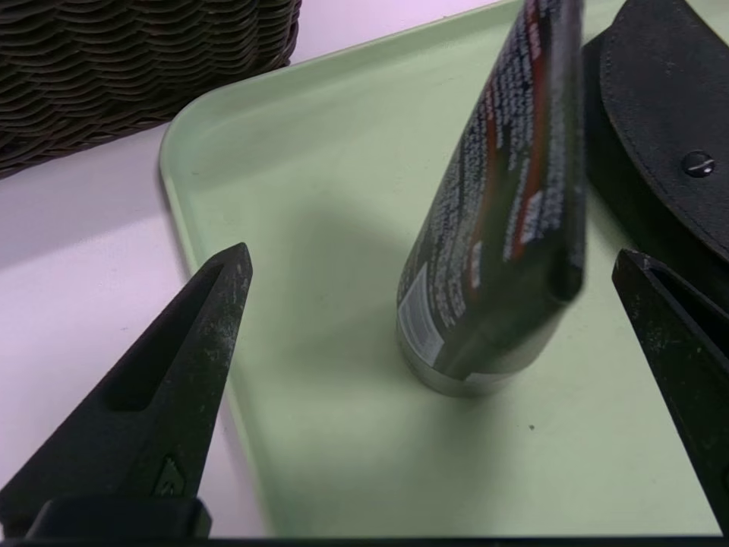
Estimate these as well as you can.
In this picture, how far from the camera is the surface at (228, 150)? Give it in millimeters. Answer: 219
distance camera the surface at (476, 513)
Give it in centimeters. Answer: 15.1
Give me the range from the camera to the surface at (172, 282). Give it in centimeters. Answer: 19.5
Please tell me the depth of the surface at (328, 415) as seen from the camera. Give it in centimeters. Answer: 16.7
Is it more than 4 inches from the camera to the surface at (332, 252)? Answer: yes
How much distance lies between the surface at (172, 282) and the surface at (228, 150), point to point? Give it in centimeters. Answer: 6.4
